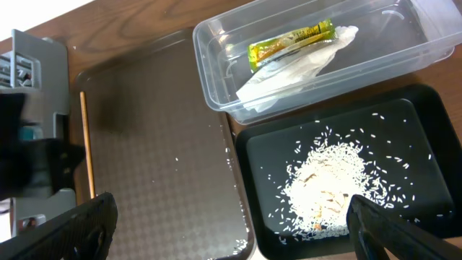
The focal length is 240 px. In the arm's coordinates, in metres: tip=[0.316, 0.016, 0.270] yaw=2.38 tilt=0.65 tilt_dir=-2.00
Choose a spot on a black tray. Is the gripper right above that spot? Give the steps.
Black tray: at (422, 136)
Where the gripper would land: (274, 184)
Offset right in the image ≈ 0.205 m
Offset up in the image ≈ 0.065 m
Image right, in the arm's axes = (cos(yaw), sin(yaw)) = (cos(2.38), sin(2.38)) = (-0.724, 0.690)
Image up, in the arm's axes = (-sin(yaw), cos(yaw)) = (-0.690, -0.724)
Move = offset right × image right + offset up × image up = 0.205 × (-0.724, 0.690) + 0.065 × (-0.690, -0.724) = (-0.193, 0.094) m
New position = tip + move = (0.316, 0.016) + (-0.193, 0.094) = (0.123, 0.110) m
Length of the move = √((-0.193)² + 0.094²) = 0.215 m
Lined up (within 0.02 m)? 0.215 ≥ 0.02, so no
